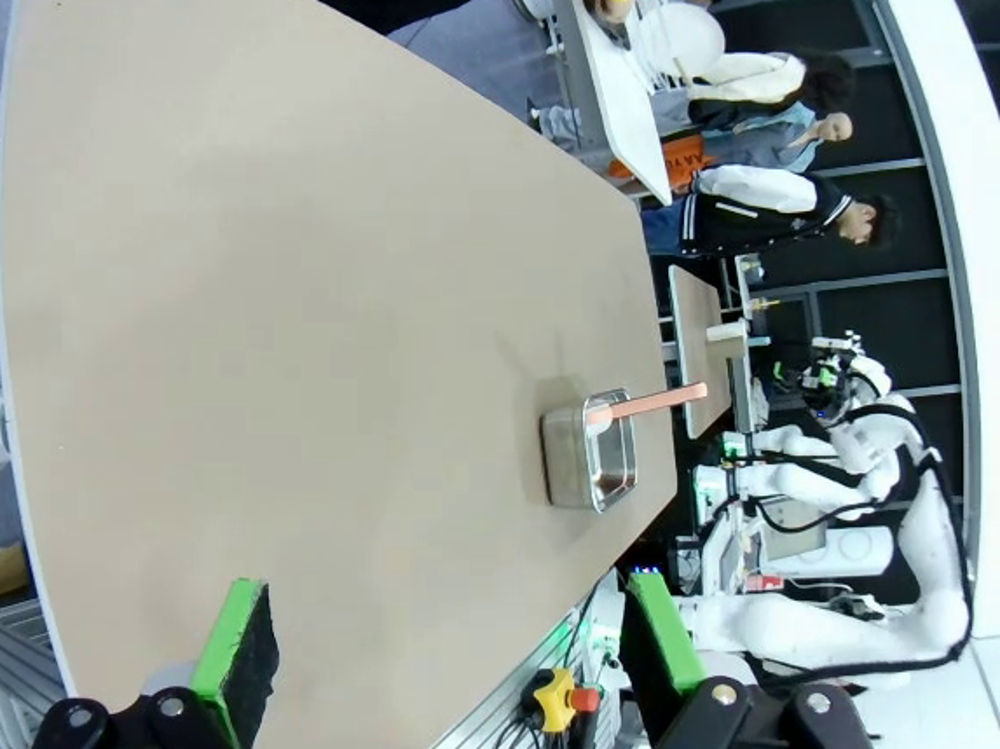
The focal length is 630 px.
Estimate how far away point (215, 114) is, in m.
0.34
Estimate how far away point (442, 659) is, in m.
0.48
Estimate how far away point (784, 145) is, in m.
2.69
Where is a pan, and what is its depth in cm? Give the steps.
Location: (590, 454)
Edge pixels: (583, 402), (595, 513)
Size in pixels = sqrt((595 - 583)**2 + (513 - 402)**2) = 112 px
Physical size ~ 11.7 cm
Distance from the camera = focal length * physical size / size in pixels = 630 * 11.7 / 112 = 65.8 cm
